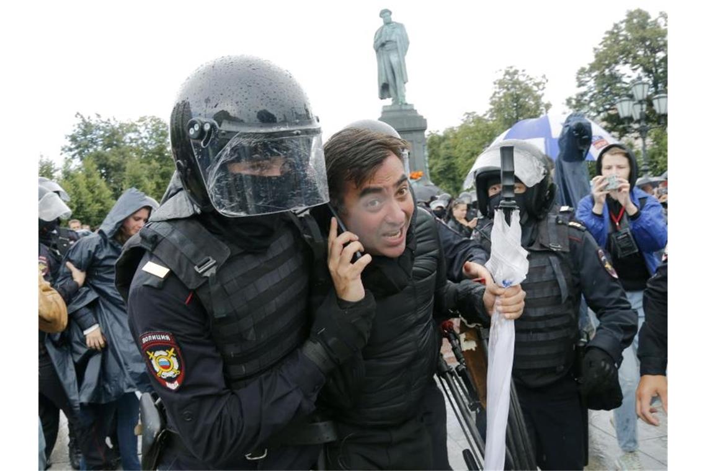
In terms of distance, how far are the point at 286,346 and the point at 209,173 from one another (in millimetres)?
531

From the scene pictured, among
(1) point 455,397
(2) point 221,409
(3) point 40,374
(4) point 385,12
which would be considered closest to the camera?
(2) point 221,409

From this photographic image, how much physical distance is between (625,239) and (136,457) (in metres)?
3.71

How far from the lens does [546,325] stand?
2.43 metres

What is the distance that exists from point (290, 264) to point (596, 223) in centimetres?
282

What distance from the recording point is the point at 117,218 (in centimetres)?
392

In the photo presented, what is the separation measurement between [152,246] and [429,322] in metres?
1.02

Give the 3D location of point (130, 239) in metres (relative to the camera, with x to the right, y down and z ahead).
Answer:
(-0.61, 0.01, 1.51)

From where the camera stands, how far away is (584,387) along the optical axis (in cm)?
232

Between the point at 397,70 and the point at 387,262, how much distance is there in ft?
55.0

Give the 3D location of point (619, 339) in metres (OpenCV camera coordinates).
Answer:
(1.12, 0.44, 2.34)

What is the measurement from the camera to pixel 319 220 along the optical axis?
5.76 ft

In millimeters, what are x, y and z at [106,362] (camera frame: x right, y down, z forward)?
(-1690, 872, 3801)

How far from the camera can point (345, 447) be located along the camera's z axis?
1.83 metres

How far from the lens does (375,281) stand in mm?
1739

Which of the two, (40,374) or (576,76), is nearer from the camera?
(40,374)

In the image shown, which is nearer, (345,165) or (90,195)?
(345,165)

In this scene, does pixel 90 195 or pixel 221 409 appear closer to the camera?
pixel 221 409

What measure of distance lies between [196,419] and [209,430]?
44mm

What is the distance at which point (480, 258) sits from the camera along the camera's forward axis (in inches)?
101

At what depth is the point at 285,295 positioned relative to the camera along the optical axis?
1576 millimetres

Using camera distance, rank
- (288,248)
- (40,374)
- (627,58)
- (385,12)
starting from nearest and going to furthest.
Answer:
(288,248), (40,374), (385,12), (627,58)

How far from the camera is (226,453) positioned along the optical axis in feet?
4.58
